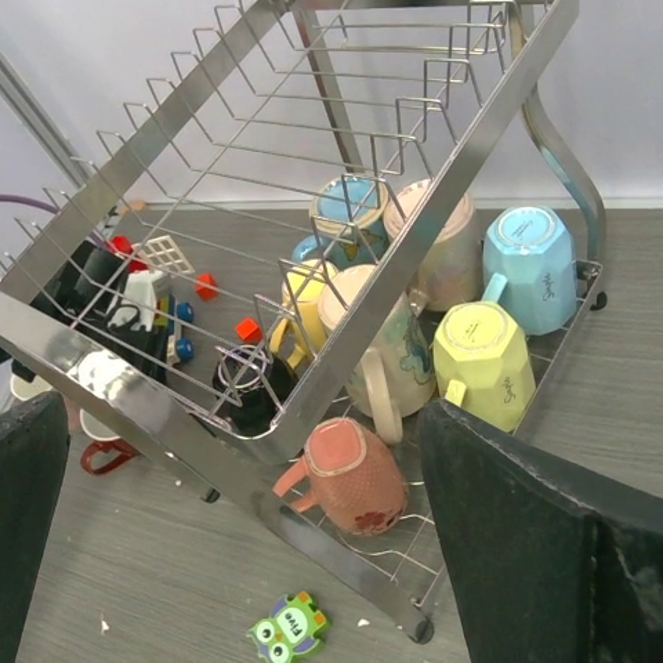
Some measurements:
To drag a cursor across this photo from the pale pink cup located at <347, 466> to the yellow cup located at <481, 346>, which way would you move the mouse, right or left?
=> right
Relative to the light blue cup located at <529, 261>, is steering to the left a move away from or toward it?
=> away from
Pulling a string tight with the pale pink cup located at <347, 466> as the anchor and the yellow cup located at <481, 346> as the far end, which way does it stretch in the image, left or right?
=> right
